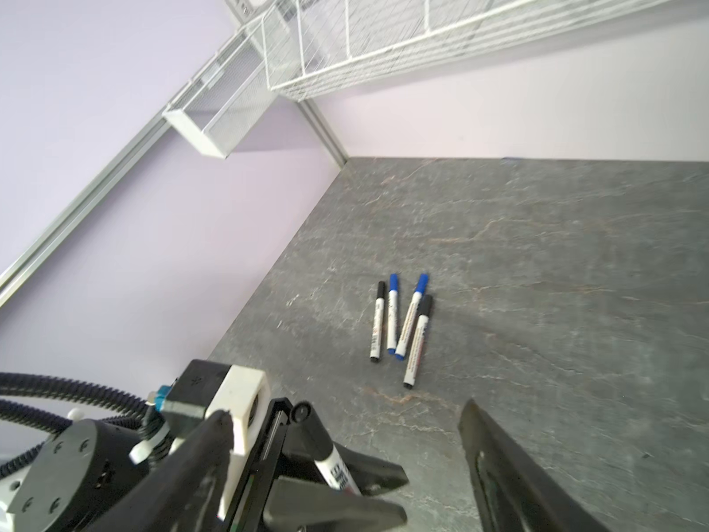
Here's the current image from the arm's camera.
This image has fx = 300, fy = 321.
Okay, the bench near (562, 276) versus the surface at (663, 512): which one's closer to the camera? Should be the surface at (663, 512).
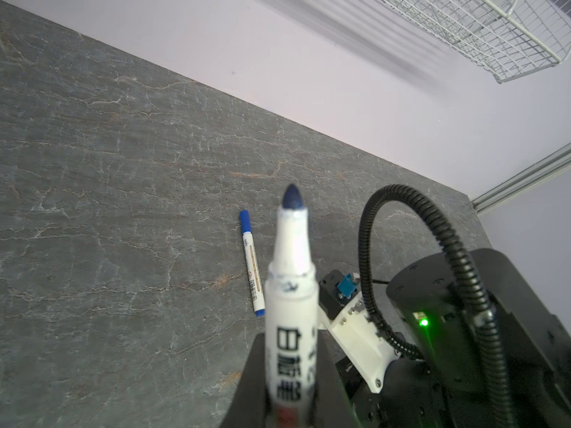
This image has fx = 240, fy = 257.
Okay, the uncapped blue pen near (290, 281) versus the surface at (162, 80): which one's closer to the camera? Should be the uncapped blue pen near (290, 281).
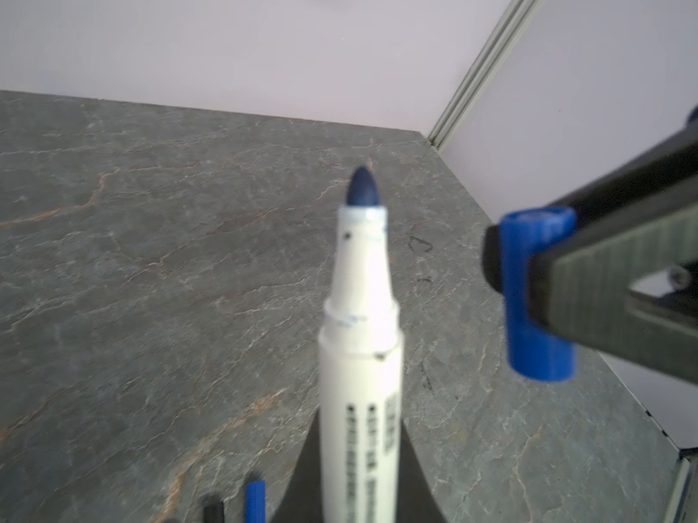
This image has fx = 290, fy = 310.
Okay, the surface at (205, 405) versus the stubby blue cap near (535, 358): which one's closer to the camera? Should be the stubby blue cap near (535, 358).
